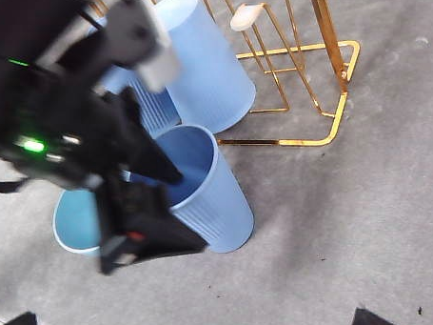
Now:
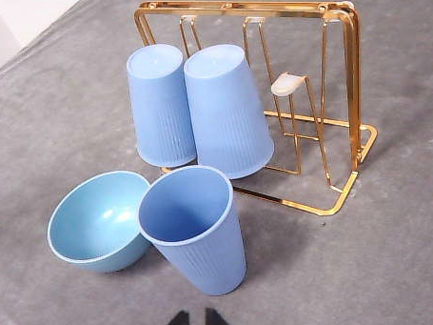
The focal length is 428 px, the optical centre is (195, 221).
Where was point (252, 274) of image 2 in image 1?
[261, 222]
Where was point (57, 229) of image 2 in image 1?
[63, 224]
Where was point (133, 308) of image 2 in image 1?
[153, 282]
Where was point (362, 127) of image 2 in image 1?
[340, 44]
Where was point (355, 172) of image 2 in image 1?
[344, 93]
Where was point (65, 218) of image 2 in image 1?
[67, 212]
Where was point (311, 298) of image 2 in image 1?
[324, 232]
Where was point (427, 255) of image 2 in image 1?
out of view
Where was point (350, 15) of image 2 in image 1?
out of view
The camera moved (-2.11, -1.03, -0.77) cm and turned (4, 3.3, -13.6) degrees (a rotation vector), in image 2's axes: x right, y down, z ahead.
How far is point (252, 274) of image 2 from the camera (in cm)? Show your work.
Same point in image 1: (261, 222)
Lens distortion: small
Without the rotation = (261, 222) rotated by (-4, -3.3, 13.6) degrees = (231, 264)
Parallax in x = 231 − 252 = -21 px
Pixels from centre = 231 − 195 = 36 px
Depth = (focal length × move right − pixels from centre × move ahead) / parallax = (428 × (-2.11) − 36 × (-0.77)) / (-21) = (-903.08 − (-27.72)) / (-21) = -875.36 / (-21) = 41.7 cm
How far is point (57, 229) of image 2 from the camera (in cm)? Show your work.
Same point in image 1: (63, 224)
Lens distortion: small
Without the rotation = (63, 224) rotated by (-4, -3.3, 13.6) degrees = (35, 219)
Parallax in x = 35 − 57 = -22 px
Pixels from centre = 35 − 195 = -160 px
Depth = (focal length × move right − pixels from centre × move ahead) / parallax = (428 × (-2.11) − (-160) × (-0.77)) / (-22) = (-903.08 − 123.2) / (-22) = -1026.28 / (-22) = 46.6 cm
